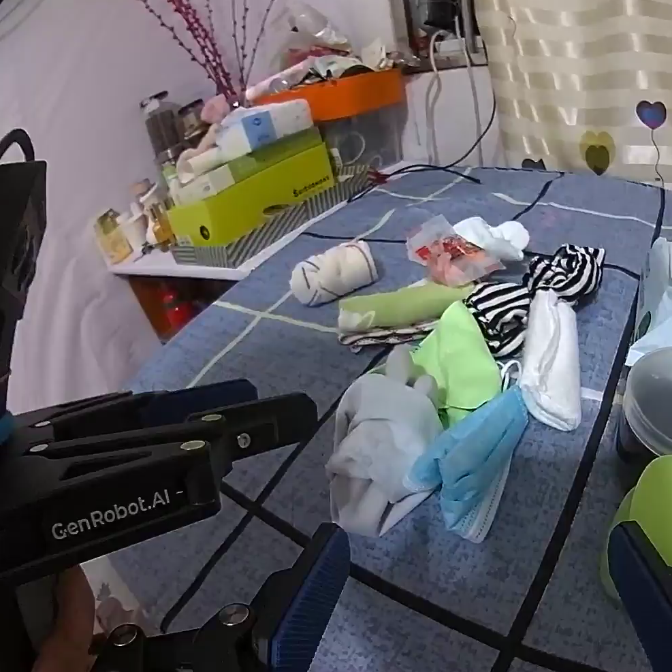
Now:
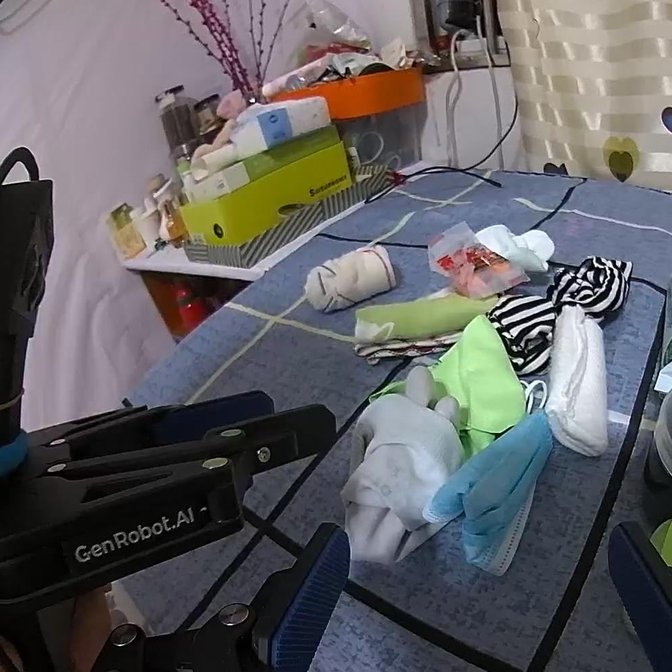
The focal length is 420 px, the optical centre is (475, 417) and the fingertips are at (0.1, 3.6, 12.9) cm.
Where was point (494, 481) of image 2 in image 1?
[469, 445]
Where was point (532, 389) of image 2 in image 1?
[508, 369]
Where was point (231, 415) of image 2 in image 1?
[214, 401]
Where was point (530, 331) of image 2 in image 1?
[505, 315]
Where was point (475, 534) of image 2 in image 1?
[453, 500]
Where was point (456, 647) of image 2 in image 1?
[439, 613]
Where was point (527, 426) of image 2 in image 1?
[501, 400]
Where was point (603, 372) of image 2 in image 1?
[576, 351]
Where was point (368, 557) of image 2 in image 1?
[352, 528]
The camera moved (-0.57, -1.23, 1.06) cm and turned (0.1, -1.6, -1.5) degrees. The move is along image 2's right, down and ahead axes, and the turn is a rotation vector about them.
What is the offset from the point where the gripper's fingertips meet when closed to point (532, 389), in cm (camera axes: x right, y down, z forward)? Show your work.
Match in image 1: (508, 369)
Lens distortion: small
With the camera's turn undone = (508, 369) rotated by (-0.1, 1.6, 1.5) degrees = (521, 371)
Parallax in y = 371 - 389 = -18 px
Pixels from centre = 371 - 417 = -46 px
Depth = (focal length * move down - pixels from centre * move ahead) / parallax = (420 * (-1.23) - (-46) * 1.06) / (-18) = (-516.6 - (-48.76)) / (-18) = -467.84 / (-18) = 26.0 cm
Right of the camera = (x - centre x) * depth / focal length = (532 - 475) * 26.0 / 420 = 3.5 cm
Down from the camera = (y - centre y) * depth / focal length = (389 - 417) * 26.0 / 420 = -1.7 cm
From the fingertips = (right, down, depth) - fingertips = (3.5, -1.7, 26.0) - (0.1, 3.6, 12.9) = (3.4, -5.3, 13.1) cm
Between the fingers? no
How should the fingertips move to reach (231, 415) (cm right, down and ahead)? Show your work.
Match in image 1: (214, 401)
Lens distortion: too large to triangulate
Estimated depth ≈ 16.8 cm
Right of the camera ≈ -11.1 cm
Down from the camera ≈ -0.1 cm
From the fingertips = (right, down, depth) - fingertips = (-11.1, -0.1, 16.8) - (0.1, 3.6, 12.9) = (-11.2, -3.7, 3.9) cm
Between the fingers? no
